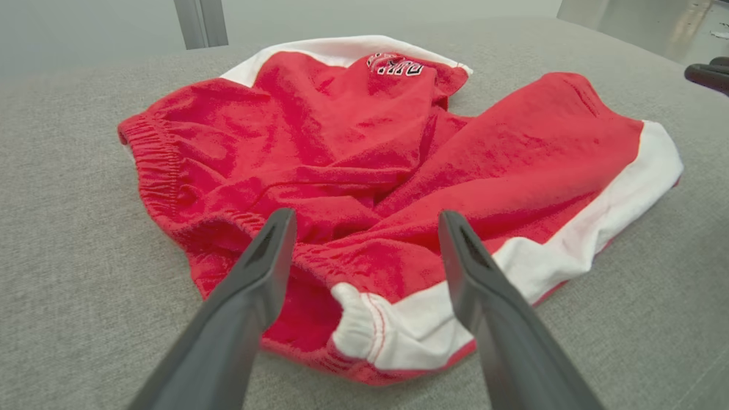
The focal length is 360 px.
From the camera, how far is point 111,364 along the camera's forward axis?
0.458ft

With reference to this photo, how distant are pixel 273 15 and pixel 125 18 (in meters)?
0.251

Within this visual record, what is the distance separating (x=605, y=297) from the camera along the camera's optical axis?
0.194m

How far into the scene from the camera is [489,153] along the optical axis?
0.223 metres

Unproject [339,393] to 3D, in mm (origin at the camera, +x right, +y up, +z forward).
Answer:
(-10, -77, 146)

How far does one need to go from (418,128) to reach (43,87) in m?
0.327

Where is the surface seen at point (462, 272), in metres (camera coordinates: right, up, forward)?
(0.023, -0.016, 0.086)

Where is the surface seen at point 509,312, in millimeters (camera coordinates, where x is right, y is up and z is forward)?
(30, -22, 74)

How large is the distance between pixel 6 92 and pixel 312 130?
0.284m

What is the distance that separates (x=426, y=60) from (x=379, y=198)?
0.514 feet

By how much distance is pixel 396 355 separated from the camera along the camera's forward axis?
4.44 inches

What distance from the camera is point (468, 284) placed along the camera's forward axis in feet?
0.272

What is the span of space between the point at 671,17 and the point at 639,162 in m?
3.535

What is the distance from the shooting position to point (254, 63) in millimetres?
269

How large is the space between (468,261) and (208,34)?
71.8 cm

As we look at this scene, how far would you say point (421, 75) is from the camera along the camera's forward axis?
24.5 centimetres

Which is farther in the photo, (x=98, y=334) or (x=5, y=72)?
(x=5, y=72)

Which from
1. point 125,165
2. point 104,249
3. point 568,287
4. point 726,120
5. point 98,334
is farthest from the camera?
point 726,120

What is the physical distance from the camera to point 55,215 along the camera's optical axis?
7.25 inches

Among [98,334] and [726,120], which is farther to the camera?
[726,120]

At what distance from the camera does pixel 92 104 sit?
0.267 m

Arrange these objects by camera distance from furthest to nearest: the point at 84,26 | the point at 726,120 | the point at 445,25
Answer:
the point at 84,26 → the point at 445,25 → the point at 726,120

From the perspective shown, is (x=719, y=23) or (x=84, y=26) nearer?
(x=84, y=26)
